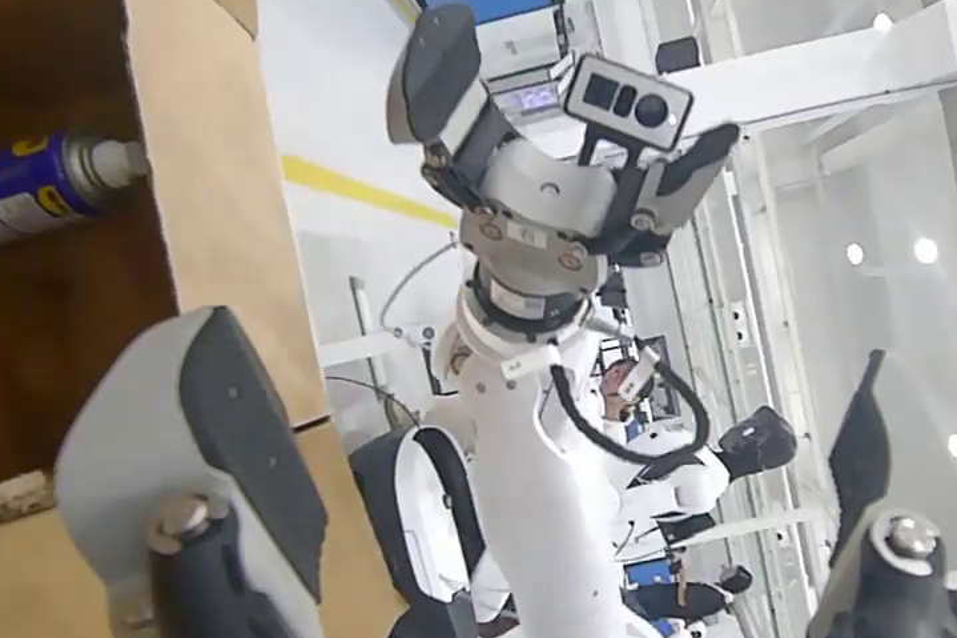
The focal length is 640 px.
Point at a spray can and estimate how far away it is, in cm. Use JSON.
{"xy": [12, 188], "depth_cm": 28.9}
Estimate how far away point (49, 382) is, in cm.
35.6
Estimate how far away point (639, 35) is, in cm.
632.6
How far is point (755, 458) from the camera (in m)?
2.074
